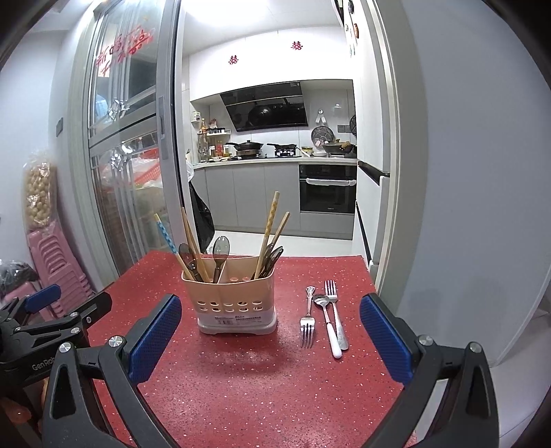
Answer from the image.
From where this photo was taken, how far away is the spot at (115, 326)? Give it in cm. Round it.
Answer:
37 centimeters.
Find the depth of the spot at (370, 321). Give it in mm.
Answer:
98 millimeters.
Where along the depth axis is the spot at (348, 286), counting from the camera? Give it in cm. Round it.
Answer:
49 centimeters.
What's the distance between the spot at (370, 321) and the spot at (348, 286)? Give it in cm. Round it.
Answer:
42 centimeters.
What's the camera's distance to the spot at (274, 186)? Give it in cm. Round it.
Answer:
203 centimeters.
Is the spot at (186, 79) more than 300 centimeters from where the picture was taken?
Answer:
No.
